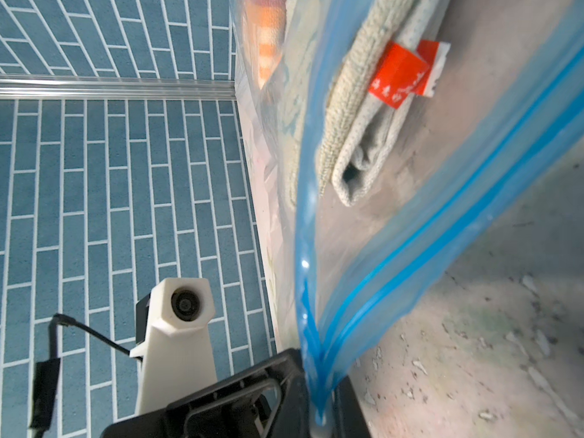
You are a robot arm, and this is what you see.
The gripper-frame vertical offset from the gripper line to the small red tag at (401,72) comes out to 0.086 meters up.
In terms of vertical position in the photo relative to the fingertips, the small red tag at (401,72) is further up.
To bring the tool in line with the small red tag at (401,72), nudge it right.
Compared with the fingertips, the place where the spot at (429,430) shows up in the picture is lower.
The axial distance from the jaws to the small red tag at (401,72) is 0.037 meters.
